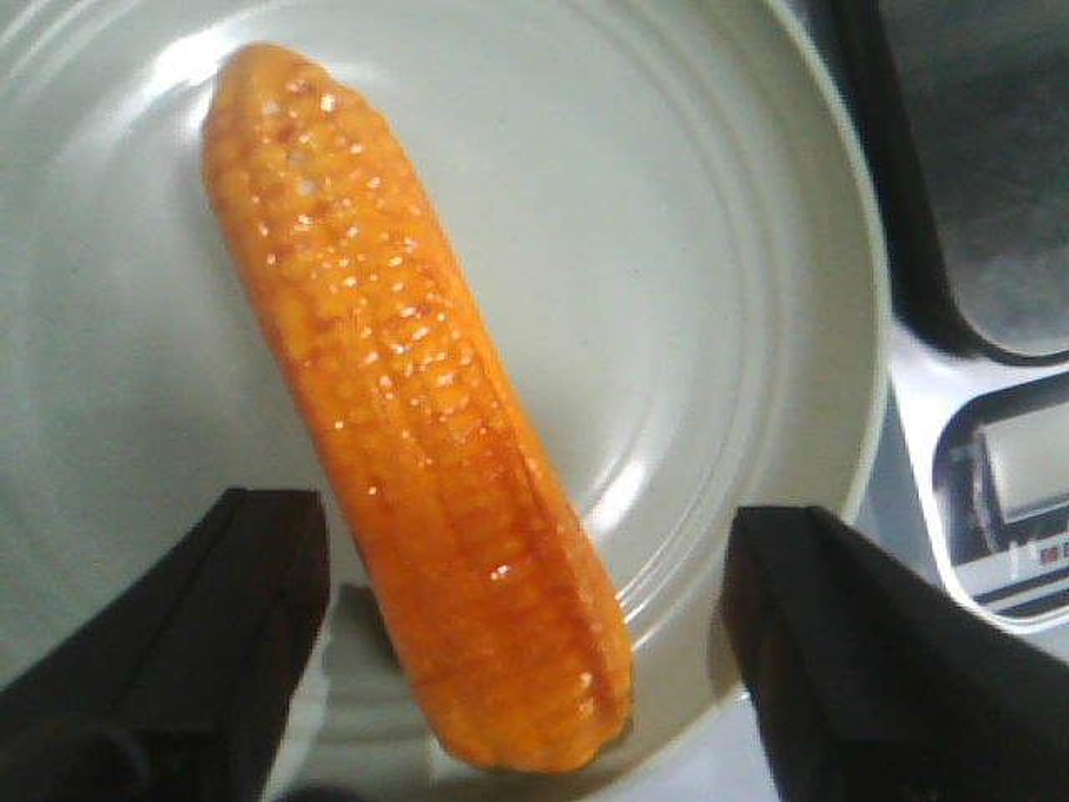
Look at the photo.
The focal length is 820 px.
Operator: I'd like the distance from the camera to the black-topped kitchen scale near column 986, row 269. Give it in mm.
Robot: 162 millimetres
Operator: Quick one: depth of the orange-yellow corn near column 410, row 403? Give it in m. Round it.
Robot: 0.13 metres
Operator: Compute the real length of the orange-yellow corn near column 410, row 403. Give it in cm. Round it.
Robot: 13 centimetres
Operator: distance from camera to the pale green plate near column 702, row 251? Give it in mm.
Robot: 182 millimetres
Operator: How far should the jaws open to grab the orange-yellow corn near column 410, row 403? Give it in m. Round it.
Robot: 0.03 metres
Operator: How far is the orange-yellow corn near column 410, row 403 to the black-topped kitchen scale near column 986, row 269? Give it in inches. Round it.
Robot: 5 inches
